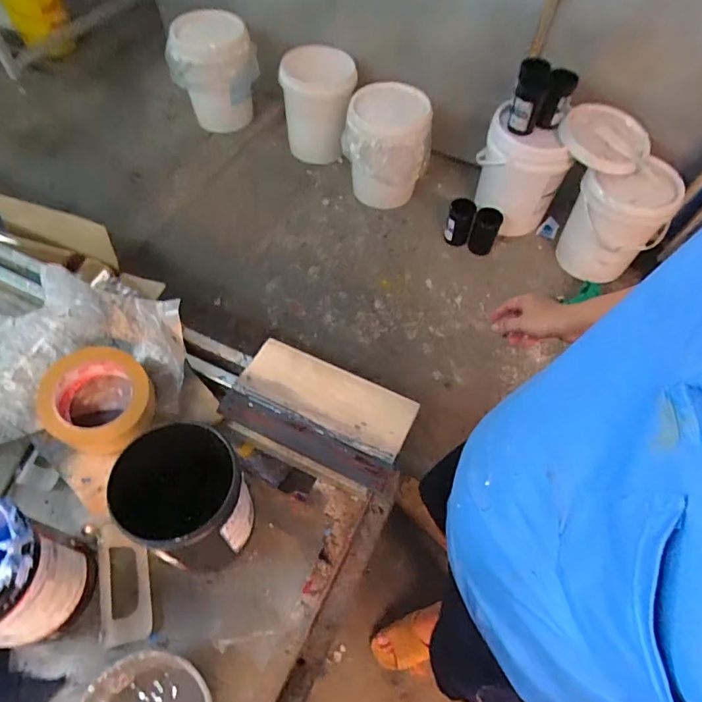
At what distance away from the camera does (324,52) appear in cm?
170.9

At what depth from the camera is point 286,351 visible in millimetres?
611

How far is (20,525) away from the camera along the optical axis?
1.281 feet

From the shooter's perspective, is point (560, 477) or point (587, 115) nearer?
point (560, 477)

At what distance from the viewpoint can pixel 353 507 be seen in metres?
0.598

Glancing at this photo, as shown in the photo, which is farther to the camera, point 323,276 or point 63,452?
point 323,276

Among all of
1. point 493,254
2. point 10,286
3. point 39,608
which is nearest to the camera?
point 39,608

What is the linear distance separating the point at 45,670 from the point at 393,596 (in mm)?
968

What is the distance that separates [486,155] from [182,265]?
114.3 cm

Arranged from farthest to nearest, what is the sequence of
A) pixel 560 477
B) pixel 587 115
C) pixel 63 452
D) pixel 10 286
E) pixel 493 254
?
pixel 493 254, pixel 587 115, pixel 10 286, pixel 63 452, pixel 560 477

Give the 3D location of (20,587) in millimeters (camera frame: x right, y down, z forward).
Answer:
(-261, 187, 382)

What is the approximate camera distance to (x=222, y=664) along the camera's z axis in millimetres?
472

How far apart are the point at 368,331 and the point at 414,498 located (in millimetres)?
552

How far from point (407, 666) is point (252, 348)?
884mm

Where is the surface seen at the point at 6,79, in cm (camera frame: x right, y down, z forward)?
(-142.2, -112.0, 199.0)

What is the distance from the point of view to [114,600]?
1.628ft

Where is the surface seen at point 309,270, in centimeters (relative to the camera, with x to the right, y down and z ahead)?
(-15.0, -29.0, 173.6)

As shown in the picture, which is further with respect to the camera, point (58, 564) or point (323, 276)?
point (323, 276)

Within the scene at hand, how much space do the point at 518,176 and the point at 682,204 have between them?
50.8 cm

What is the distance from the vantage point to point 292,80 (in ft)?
5.771

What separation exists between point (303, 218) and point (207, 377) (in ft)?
4.402

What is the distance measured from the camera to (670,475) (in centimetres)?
23.8

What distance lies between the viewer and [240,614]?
0.495 metres
